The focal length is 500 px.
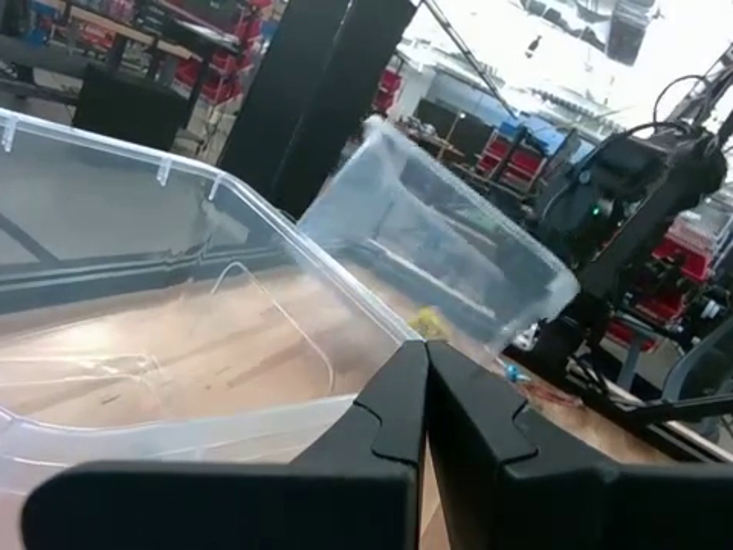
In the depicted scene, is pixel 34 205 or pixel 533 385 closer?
pixel 34 205

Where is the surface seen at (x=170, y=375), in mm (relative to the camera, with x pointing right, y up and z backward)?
(-147, -75, -376)

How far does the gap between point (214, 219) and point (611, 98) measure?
480.9 centimetres

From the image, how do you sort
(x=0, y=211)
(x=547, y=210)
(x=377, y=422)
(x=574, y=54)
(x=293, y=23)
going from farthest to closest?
(x=574, y=54) → (x=293, y=23) → (x=547, y=210) → (x=0, y=211) → (x=377, y=422)

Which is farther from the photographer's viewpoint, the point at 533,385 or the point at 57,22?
the point at 57,22

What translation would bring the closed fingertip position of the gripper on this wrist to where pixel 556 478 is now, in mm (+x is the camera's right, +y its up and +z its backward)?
(4, 1, 63)

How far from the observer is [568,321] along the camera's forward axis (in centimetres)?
71.5

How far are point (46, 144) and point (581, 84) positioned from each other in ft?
16.03

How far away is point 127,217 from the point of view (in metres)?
0.41

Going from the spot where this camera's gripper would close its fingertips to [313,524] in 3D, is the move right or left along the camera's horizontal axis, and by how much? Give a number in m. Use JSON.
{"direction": "left", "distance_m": 0.018}

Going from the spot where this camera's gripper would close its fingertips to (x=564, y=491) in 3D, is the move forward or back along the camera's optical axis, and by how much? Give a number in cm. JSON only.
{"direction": "back", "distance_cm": 6.5}

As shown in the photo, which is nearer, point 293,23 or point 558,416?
point 558,416

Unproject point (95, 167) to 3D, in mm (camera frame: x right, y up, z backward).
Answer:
(-203, 81, -377)

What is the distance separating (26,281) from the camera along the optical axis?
1.233ft

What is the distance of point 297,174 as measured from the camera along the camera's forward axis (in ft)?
10.02

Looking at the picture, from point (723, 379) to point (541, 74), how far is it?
3.28 metres

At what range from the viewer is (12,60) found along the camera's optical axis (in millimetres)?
2858

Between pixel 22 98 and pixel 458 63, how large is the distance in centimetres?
345.3

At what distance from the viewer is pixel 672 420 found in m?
0.70

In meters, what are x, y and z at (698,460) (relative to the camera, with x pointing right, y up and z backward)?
(0.468, -0.262, -0.671)

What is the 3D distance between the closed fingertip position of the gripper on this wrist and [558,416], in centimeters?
60.1

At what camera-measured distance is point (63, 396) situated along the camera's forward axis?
0.32 metres

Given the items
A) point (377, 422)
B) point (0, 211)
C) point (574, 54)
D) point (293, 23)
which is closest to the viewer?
point (377, 422)

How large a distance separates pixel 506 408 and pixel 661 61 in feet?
16.98

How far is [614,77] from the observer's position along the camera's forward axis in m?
4.33

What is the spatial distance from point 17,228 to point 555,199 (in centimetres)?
50.1

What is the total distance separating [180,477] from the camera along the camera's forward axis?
3.5 centimetres
